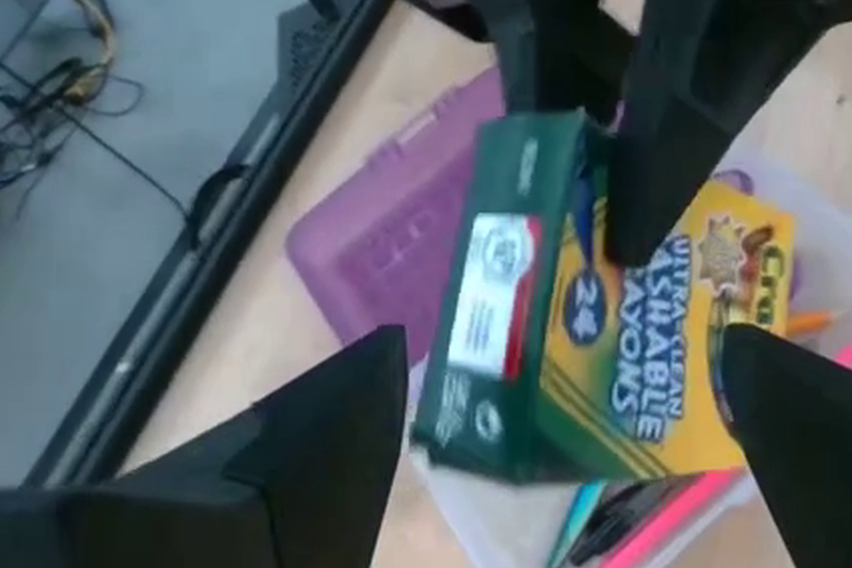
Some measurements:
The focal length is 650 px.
Q1. Bucketing x into two bins where bin 0 is the right half, which does the part of the green-yellow crayon box near 570,394 fall in, column 1 or column 0?
1. column 0 2. column 1
A1. 1. column 0

Q2. If the camera pans steadily, which direction, right or left, keeps the yellow-green crayon box near 628,406 in view the longest?
1. right 2. left
A2. 1. right

